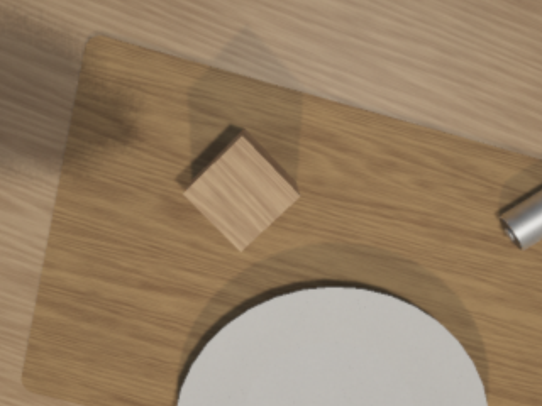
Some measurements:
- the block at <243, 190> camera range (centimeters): 38.6
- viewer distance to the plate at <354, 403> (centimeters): 45.9
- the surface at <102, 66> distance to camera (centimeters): 41.8
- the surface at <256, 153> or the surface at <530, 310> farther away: surface at <530, 310>
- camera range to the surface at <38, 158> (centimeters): 43.1
